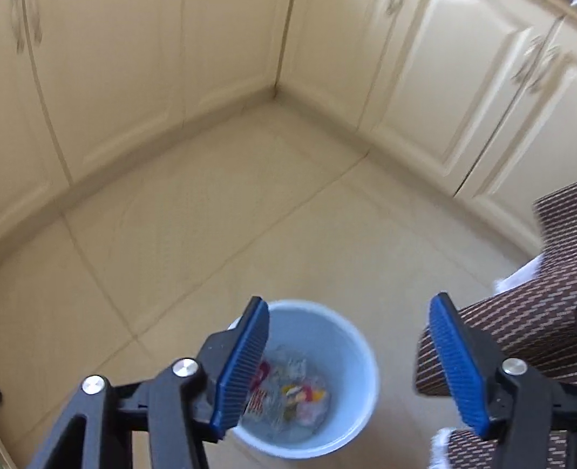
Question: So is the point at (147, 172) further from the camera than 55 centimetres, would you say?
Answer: Yes.

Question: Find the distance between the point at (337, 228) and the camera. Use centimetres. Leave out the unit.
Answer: 94.0

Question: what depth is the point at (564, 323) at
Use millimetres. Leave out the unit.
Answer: 231

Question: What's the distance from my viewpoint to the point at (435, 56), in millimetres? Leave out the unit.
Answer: 739

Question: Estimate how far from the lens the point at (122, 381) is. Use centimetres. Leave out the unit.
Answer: 63.4

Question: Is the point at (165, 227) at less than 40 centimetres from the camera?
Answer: No.

